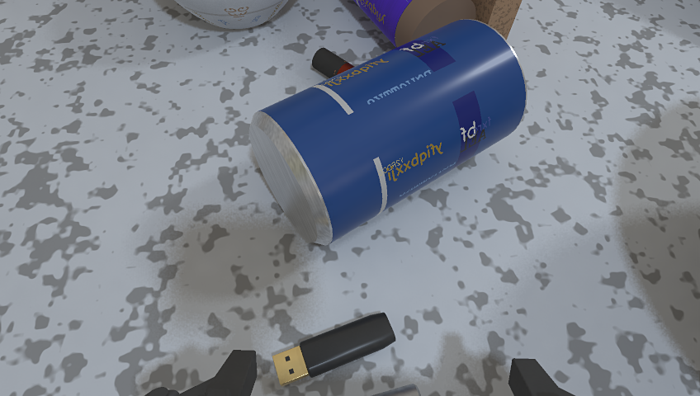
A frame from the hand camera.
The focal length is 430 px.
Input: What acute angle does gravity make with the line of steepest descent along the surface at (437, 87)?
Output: ~66°
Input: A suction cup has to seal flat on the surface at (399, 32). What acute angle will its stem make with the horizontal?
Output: ~5°
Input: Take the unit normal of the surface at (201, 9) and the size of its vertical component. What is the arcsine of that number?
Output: ~27°
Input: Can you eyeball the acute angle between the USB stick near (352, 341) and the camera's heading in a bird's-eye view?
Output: ~66°
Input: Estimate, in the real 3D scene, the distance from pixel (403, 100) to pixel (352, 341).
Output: ~4.0 in
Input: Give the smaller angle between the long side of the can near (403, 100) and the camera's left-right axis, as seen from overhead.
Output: ~35°
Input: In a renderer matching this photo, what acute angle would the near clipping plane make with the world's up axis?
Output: ~58°
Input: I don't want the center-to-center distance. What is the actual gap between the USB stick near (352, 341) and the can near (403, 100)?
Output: ~1.4 in
